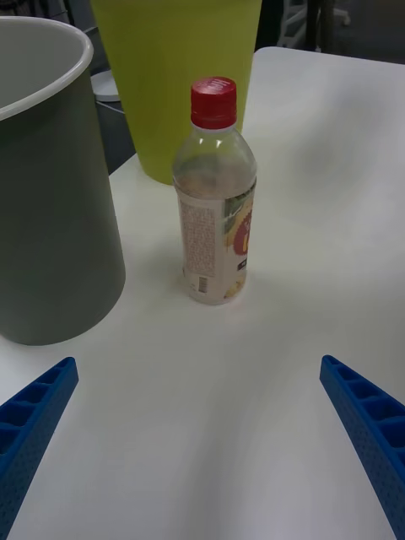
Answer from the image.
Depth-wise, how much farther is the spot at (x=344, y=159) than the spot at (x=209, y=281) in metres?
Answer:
0.20
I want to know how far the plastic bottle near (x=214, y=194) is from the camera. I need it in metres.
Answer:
0.25
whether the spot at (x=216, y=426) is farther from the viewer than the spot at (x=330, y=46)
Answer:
no
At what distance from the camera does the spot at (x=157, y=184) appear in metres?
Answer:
0.50
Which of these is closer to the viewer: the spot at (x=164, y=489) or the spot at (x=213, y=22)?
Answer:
spot at (x=164, y=489)
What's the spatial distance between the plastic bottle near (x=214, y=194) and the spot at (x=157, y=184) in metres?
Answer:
0.28
